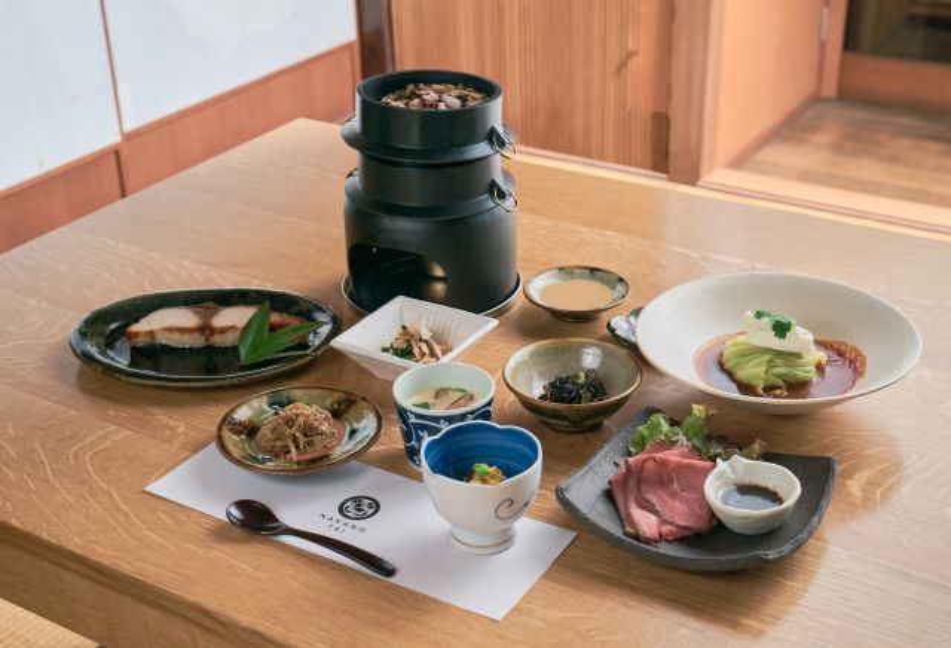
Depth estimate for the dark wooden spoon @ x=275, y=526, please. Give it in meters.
Looks like 1.368 meters.
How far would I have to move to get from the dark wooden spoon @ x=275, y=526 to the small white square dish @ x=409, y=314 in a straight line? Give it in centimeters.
Looks like 32.4 centimeters.
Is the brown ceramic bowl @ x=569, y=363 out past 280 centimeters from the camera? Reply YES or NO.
NO
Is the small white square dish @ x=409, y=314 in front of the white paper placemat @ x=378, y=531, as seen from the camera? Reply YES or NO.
NO
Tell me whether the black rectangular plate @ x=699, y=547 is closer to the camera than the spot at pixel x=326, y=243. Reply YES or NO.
YES
